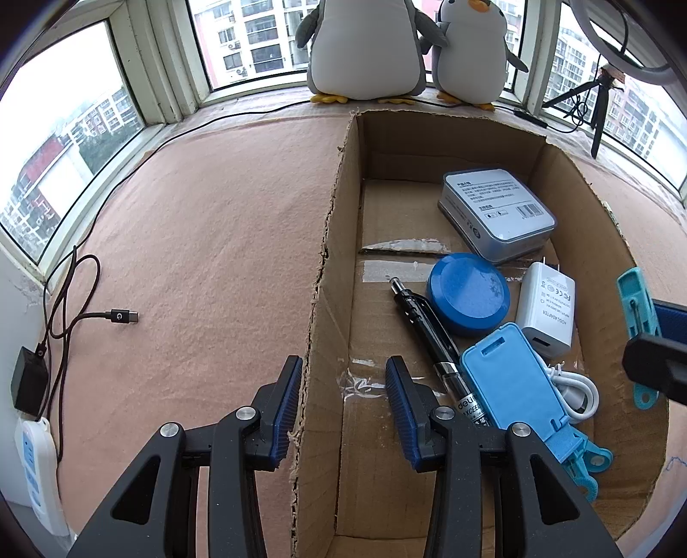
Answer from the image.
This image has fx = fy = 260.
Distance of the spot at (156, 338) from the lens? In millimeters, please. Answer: 148 millimeters
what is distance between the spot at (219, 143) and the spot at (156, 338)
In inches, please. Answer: 10.6 inches
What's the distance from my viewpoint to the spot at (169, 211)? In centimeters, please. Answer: 21.5 centimeters
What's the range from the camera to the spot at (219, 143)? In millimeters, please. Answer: 282 millimeters
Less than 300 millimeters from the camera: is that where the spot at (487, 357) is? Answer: Yep
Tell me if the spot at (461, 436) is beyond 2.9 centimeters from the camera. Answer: Yep
